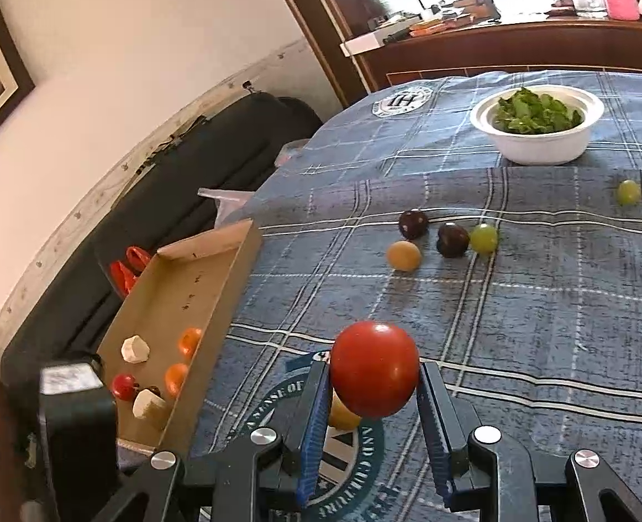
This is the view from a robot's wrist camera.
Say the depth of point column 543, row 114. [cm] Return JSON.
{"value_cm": 26.2}
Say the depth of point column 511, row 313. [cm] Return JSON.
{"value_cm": 20.0}
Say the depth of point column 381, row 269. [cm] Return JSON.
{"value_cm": 30.0}
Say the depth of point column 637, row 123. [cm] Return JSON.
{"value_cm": 25.7}
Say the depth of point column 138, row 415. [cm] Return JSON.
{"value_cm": 26.6}
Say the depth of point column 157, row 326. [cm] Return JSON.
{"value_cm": 41.3}
